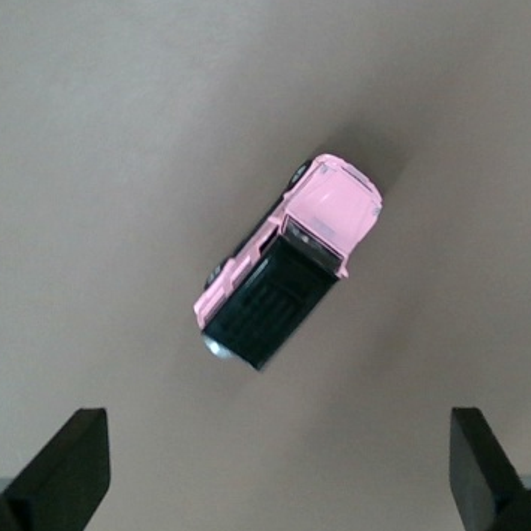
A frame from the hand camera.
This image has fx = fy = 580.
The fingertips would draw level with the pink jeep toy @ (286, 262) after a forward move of 15.2 cm.
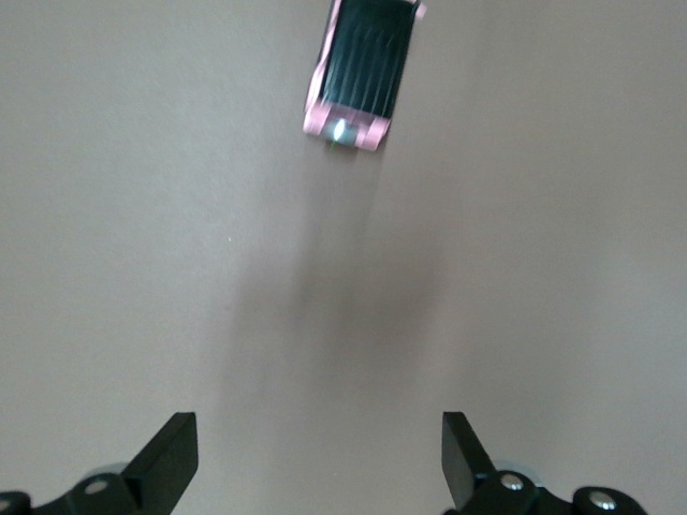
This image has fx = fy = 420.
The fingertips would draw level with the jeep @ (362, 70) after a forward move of 11.5 cm.
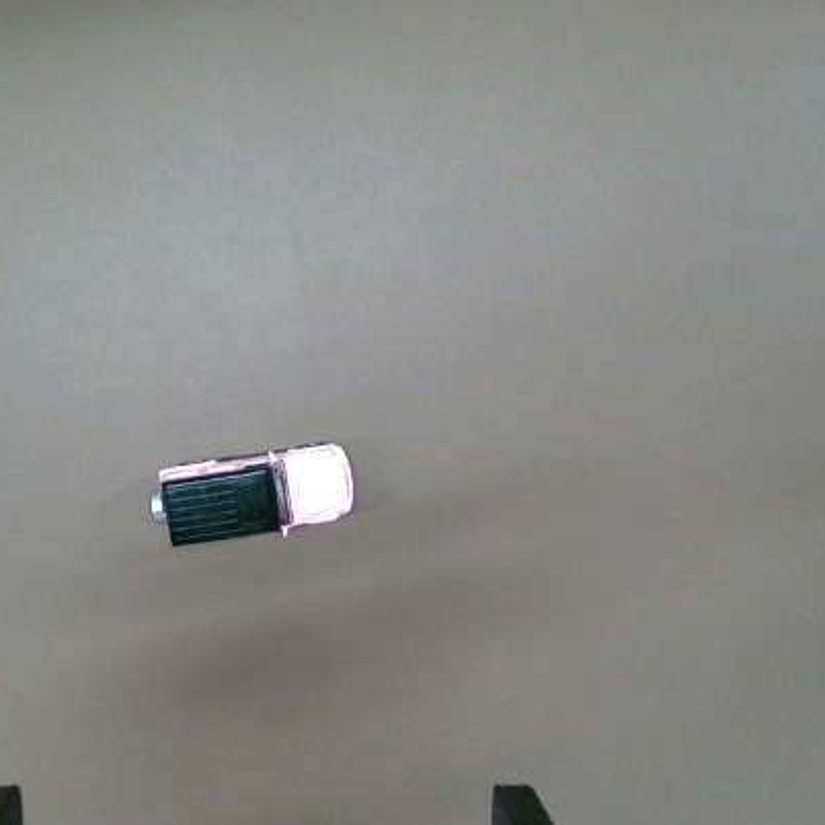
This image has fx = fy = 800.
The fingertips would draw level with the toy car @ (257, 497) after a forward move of 34.4 cm.
